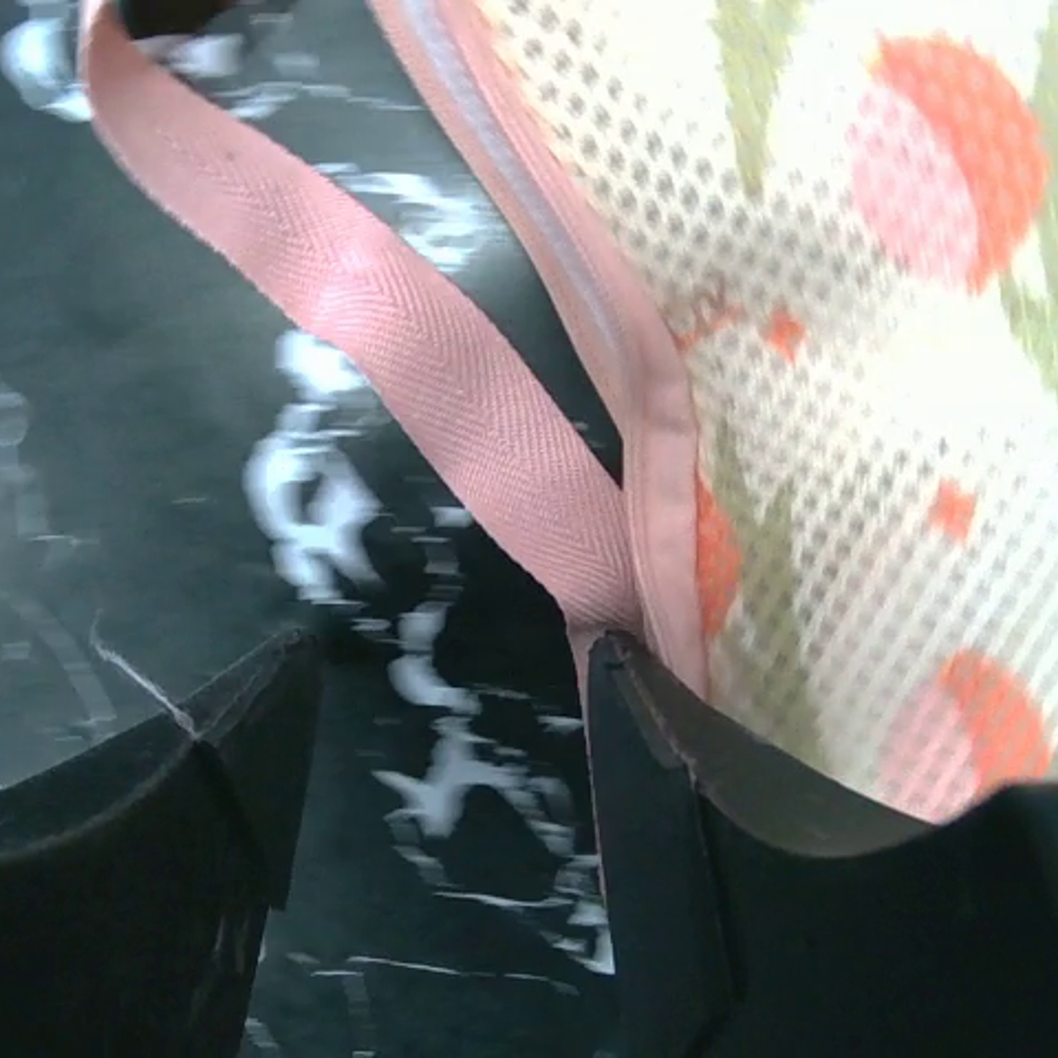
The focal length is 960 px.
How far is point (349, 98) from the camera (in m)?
0.14
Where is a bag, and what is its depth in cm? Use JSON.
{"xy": [986, 265], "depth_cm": 12.9}
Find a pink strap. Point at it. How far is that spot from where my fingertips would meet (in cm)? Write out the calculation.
Where the fingertips would meet: at (446, 652), depth ≈ 14.9 cm
Pink strap: at (311, 247), depth ≈ 13.8 cm
Ahead = object depth − fingertip depth = 13.8 − 14.9 = -1.1 cm
Right of the fingertips ≈ -1.9 cm
Down from the fingertips ≈ -6.0 cm
Straight-line distance = √(ahead² + right² + down²) = √((-1.1)² + (-1.9)² + (-6.0)²) = 6.4 cm
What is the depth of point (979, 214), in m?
0.13
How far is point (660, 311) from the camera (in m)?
0.13
